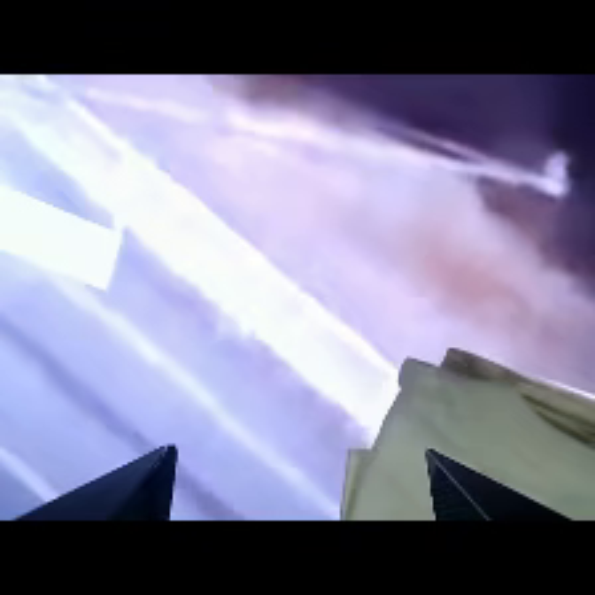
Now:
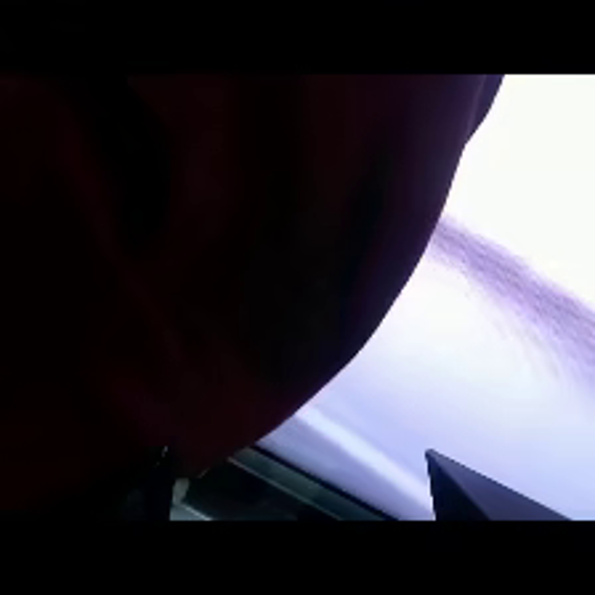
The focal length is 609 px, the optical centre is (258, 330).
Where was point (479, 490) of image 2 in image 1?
on the gripper
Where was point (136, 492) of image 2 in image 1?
on the gripper
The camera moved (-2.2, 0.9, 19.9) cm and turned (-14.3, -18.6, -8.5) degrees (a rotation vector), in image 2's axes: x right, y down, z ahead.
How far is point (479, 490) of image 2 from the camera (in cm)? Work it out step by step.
Same point in image 1: it moves with the camera, so can't triangulate
Estimated depth ~ 13.4 cm
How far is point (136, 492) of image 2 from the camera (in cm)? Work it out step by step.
Same point in image 1: it moves with the camera, so can't triangulate
Estimated depth ~ 13.4 cm
